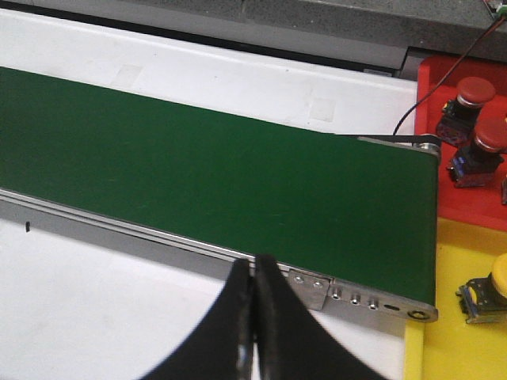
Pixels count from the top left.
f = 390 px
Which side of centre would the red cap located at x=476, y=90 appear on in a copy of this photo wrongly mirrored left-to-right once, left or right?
left
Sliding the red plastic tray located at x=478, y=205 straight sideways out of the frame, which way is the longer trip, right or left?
left
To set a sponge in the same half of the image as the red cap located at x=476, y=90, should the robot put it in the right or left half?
right
